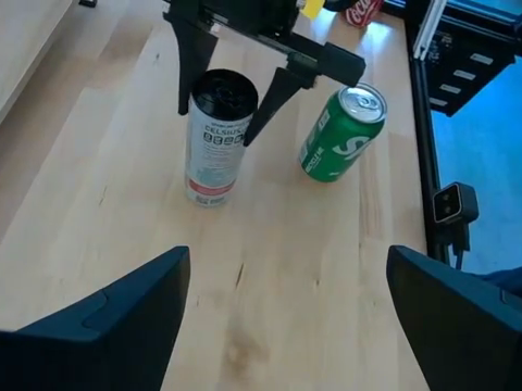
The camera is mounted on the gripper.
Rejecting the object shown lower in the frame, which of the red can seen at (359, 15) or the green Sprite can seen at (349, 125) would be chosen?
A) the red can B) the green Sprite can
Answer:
A)
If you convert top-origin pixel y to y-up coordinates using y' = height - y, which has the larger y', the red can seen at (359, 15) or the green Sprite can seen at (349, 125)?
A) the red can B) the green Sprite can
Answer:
A)
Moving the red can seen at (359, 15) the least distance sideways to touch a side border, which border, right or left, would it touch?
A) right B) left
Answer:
A)
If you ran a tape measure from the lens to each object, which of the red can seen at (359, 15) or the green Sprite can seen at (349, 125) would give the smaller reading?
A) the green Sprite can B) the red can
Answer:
A)
